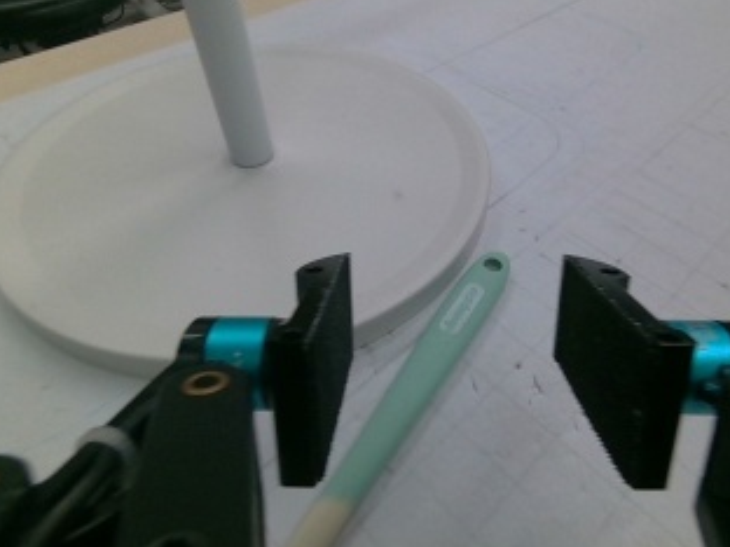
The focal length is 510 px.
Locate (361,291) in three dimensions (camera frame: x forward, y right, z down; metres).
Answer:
(0.177, -0.001, 0.006)

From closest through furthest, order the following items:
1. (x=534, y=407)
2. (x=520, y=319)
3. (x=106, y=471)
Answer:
(x=106, y=471) → (x=534, y=407) → (x=520, y=319)

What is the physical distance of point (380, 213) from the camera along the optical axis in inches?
7.94

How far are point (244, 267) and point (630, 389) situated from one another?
140 millimetres

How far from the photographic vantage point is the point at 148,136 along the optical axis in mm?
240

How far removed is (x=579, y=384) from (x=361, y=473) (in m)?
0.07

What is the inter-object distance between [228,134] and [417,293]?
10.5 centimetres

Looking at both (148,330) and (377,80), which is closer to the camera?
(148,330)

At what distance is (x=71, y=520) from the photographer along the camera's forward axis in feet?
0.19

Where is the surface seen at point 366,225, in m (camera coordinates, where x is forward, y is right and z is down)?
(0.197, 0.001, -0.019)

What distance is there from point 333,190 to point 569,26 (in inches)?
9.42

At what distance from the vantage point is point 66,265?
188 millimetres

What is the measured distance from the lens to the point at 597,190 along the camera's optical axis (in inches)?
8.80

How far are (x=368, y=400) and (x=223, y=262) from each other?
7.2 cm

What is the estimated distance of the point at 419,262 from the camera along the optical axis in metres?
0.18

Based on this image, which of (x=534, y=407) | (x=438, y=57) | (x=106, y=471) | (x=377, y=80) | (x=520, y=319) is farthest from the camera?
(x=438, y=57)

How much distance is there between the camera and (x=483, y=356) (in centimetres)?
17.0

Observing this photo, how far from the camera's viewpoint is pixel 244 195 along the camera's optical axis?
21.1 centimetres

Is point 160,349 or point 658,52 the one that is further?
point 658,52

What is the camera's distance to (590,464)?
144 mm

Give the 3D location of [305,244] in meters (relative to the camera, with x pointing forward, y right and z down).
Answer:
(0.192, -0.022, -0.011)

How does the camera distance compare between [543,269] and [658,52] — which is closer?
[543,269]

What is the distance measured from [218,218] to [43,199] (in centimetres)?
7.2
